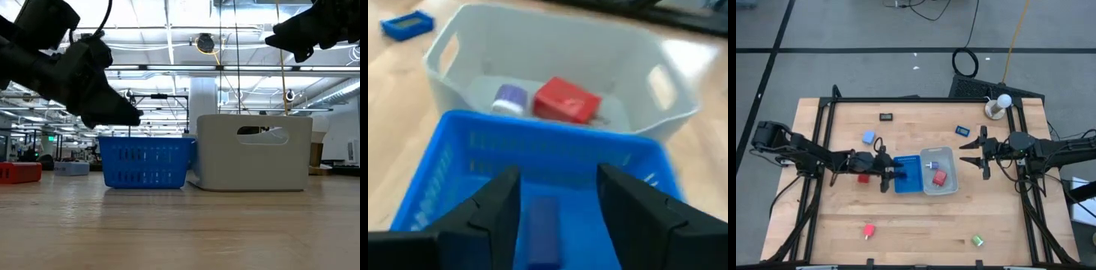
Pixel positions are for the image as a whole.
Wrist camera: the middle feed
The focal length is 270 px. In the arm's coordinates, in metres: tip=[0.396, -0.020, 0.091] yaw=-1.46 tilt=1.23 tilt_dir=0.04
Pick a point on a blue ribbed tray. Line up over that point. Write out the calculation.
Blue ribbed tray: at (490, 152)
Spot straight below the gripper: (527, 252)
Gap right in the picture ~ -0.030 m
Gap up in the picture ~ 0.065 m
Picture right, in the arm's axes = (cos(yaw), sin(yaw)) = (cos(-1.46), sin(-1.46)) = (0.111, -0.994)
Picture up, in the arm's axes = (-sin(yaw), cos(yaw)) = (0.994, 0.111)
Move = gap right * picture right + gap up * picture up = -0.030 * (0.111, -0.994) + 0.065 * (0.994, 0.111) = (0.061, 0.037) m
New position = tip + move = (0.396, -0.020) + (0.061, 0.037) = (0.457, 0.017) m
Distance to move = sqrt(0.061**2 + 0.037**2) = 0.071 m
Lined up already (within 0.02 m)? 0.071 >= 0.02, so no
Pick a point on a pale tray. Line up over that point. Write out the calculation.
Pale tray: at (473, 31)
Spot straight below the gripper: (527, 252)
Gap right in the picture ~ -0.065 m
Gap up in the picture ~ 0.194 m
Picture right, in the arm's axes = (cos(yaw), sin(yaw)) = (cos(-1.46), sin(-1.46)) = (0.111, -0.994)
Picture up, in the arm's axes = (-sin(yaw), cos(yaw)) = (0.994, 0.111)
Move = gap right * picture right + gap up * picture up = -0.065 * (0.111, -0.994) + 0.194 * (0.994, 0.111) = (0.186, 0.086) m
New position = tip + move = (0.396, -0.020) + (0.186, 0.086) = (0.582, 0.066) m
Distance to move = sqrt(0.186**2 + 0.086**2) = 0.205 m
Lined up already (within 0.02 m)? 0.205 >= 0.02, so no
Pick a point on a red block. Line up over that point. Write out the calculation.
Red block: at (567, 99)
Spot straight below the gripper: (527, 252)
Gap right in the picture ~ 0.034 m
Gap up in the picture ~ 0.140 m
Picture right, in the arm's axes = (cos(yaw), sin(yaw)) = (cos(-1.46), sin(-1.46)) = (0.111, -0.994)
Picture up, in the arm's axes = (-sin(yaw), cos(yaw)) = (0.994, 0.111)
Move = gap right * picture right + gap up * picture up = 0.034 * (0.111, -0.994) + 0.140 * (0.994, 0.111) = (0.143, -0.018) m
New position = tip + move = (0.396, -0.020) + (0.143, -0.018) = (0.539, -0.038) m
Distance to move = sqrt(0.143**2 + (-0.018)**2) = 0.144 m
Lined up already (within 0.02 m)? 0.144 >= 0.02, so no
